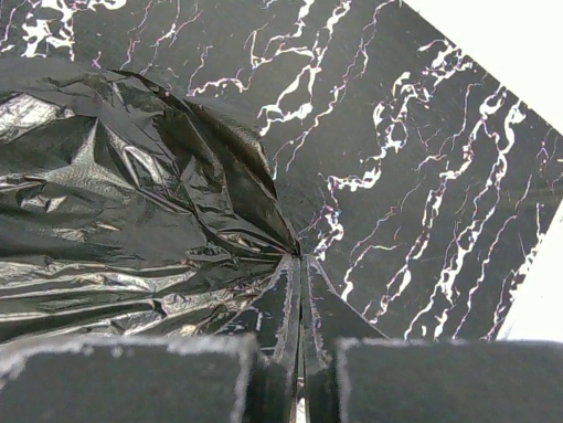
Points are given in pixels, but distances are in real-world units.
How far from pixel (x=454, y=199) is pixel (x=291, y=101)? approx. 229 millimeters
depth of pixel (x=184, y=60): approx. 448 millimeters
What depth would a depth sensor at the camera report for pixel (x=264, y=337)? approx. 81 millimeters
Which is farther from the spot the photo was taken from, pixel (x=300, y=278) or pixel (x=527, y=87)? pixel (x=527, y=87)
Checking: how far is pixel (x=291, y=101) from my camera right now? approx. 472 millimeters
